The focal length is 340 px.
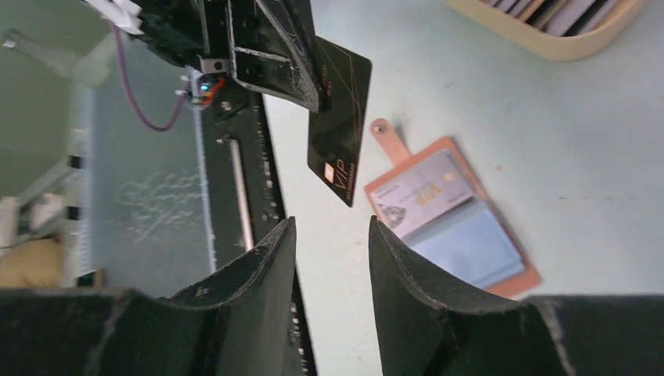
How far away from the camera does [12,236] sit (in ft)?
2.614

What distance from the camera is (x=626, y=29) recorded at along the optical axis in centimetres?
28.7

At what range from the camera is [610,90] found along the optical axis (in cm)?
28.4

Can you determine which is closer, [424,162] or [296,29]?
[296,29]

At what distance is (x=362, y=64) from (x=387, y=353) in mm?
120

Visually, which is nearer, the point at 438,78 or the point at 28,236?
the point at 438,78

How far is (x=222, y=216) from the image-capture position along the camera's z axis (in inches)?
19.05

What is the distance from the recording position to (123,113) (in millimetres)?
695

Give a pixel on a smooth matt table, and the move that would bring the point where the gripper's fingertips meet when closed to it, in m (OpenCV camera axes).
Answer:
[548, 141], offset (0.193, -0.059, 0.150)

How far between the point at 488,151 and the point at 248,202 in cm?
31.0

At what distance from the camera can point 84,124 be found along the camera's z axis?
0.775 meters

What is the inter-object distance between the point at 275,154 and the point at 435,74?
234 millimetres

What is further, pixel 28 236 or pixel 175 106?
pixel 28 236

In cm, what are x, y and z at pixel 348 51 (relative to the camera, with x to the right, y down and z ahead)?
(0.6, -6.6, 16.3)

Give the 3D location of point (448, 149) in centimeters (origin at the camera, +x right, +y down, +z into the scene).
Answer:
(11.4, -3.9, 33.9)

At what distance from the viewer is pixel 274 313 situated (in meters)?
0.091

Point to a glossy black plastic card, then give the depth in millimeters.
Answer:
(341,117), 184 millimeters

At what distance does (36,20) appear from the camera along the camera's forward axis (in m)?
0.701

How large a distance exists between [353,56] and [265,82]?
88mm
